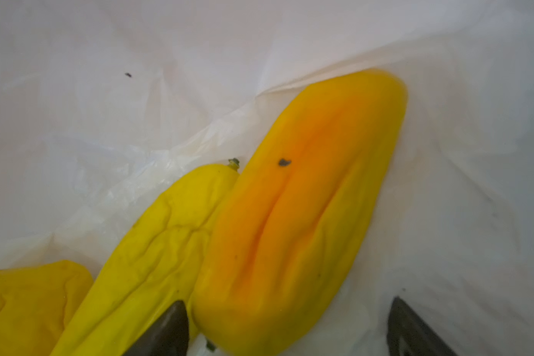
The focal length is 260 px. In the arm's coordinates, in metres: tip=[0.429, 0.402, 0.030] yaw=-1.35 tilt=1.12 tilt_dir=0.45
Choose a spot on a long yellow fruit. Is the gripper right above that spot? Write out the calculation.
Long yellow fruit: pixel (296, 212)
Spot straight below the gripper: (289, 311)
Offset right in the image ~ 0.008 m
Offset up in the image ~ 0.030 m
Image right, in the arm's axes = (cos(yaw), sin(yaw)) = (cos(-1.35), sin(-1.35)) = (0.219, -0.976)
Image up, in the arm's axes = (-sin(yaw), cos(yaw)) = (0.976, 0.219)
Move = offset right * image right + offset up * image up = 0.008 * (0.219, -0.976) + 0.030 * (0.976, 0.219) = (0.031, -0.001) m
Goal = tip + move = (0.429, 0.402) + (0.031, -0.001) = (0.460, 0.401) m
Length of the move = sqrt(0.031**2 + (-0.001)**2) = 0.031 m
Lined up (within 0.02 m)? 0.031 >= 0.02, so no
